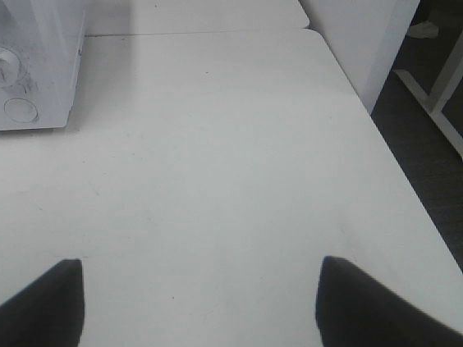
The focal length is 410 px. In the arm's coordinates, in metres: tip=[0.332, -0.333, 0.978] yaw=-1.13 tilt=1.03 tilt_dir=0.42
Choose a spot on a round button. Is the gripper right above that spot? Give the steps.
Round button: pixel (19, 110)
Going straight down, the gripper lands: below the image
Gap right in the image ≈ -0.195 m
Gap up in the image ≈ 0.312 m
Image right, in the arm's axes = (cos(yaw), sin(yaw)) = (cos(-1.13), sin(-1.13)) = (0.427, -0.904)
Image up, in the arm's axes = (-sin(yaw), cos(yaw)) = (0.904, 0.427)
Move = gap right × image right + gap up × image up = -0.195 × (0.427, -0.904) + 0.312 × (0.904, 0.427) = (0.199, 0.310) m
Goal = tip + move = (0.332, -0.333) + (0.199, 0.310) = (0.531, -0.023) m
Distance to move = √(0.199² + 0.310²) = 0.368 m
Lined up (within 0.02 m)? 0.368 ≥ 0.02, so no
